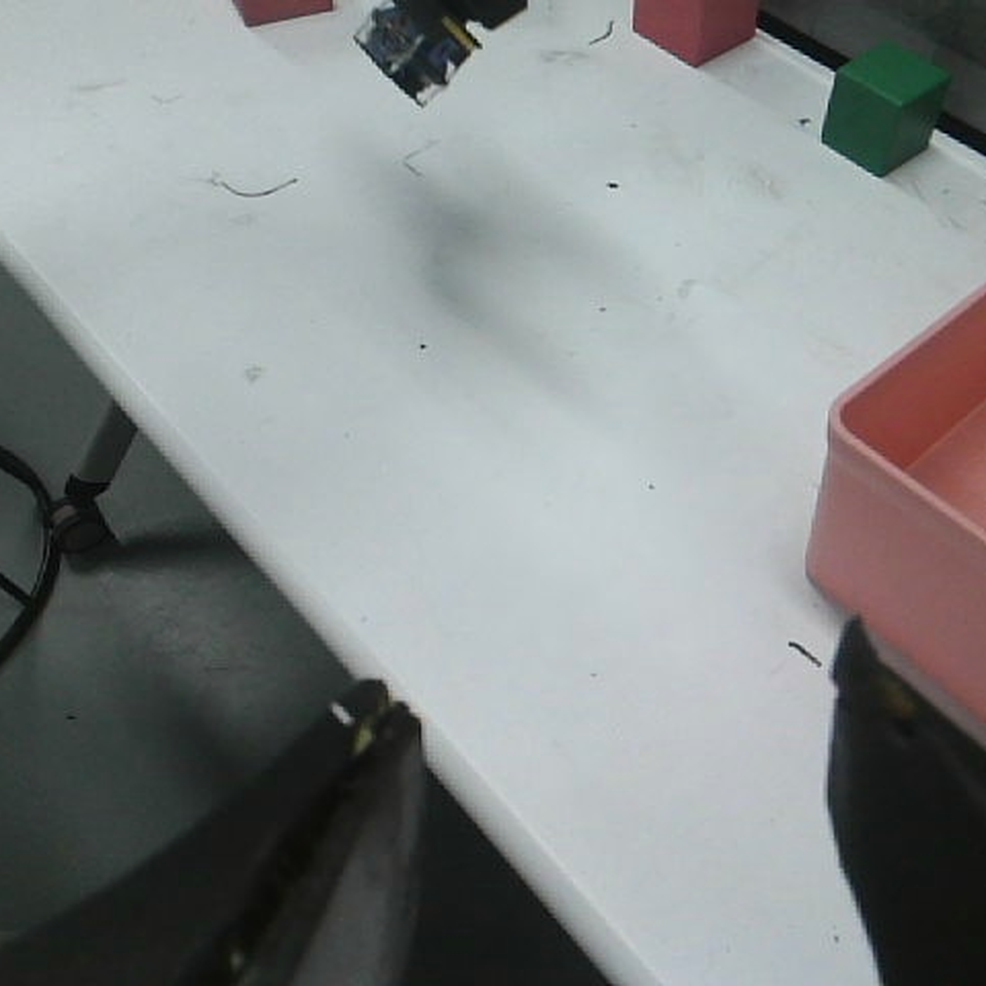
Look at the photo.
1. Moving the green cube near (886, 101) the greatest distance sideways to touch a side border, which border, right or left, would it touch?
Left.
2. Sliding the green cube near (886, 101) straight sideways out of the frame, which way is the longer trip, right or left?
Left.
